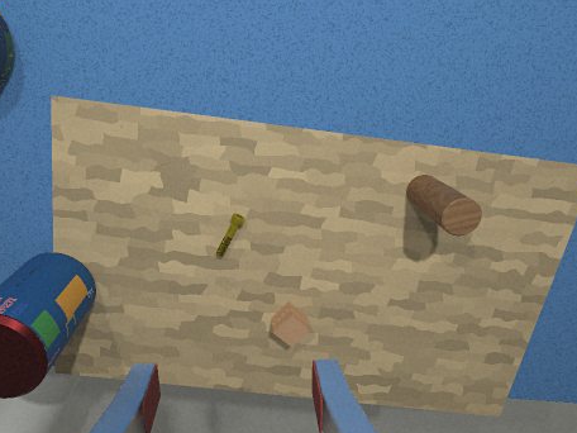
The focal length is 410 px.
Q1. Which is closer: the can seen at x=20, y=327, the bolt seen at x=230, y=233?
A1. The can

Q2. For the log: distance between the cube seen at x=290, y=324 and the bolt seen at x=230, y=233?
A2. Approx. 10.4 cm

Q3. Check: the cube seen at x=290, y=324 nearer than 20 cm to camera? Return a boolean.
A3. False

Q4. Between the spot at x=483, y=176 and the cylinder seen at x=444, y=205, what's closest to the camera?
A4. The cylinder seen at x=444, y=205

Q5. So how far away from us is the spot at x=515, y=95 in this picture?
A5. Approx. 36.9 cm

Q6. Let me know the depth of the spot at x=448, y=174.
A6. Approx. 38.6 cm

Q7. Given the spot at x=532, y=353 and the spot at x=93, y=144, return the one closer to the camera.
A7. The spot at x=93, y=144

Q8. Out of the spot at x=133, y=53 and the spot at x=515, y=134, which one is the farther away?
A8. The spot at x=515, y=134

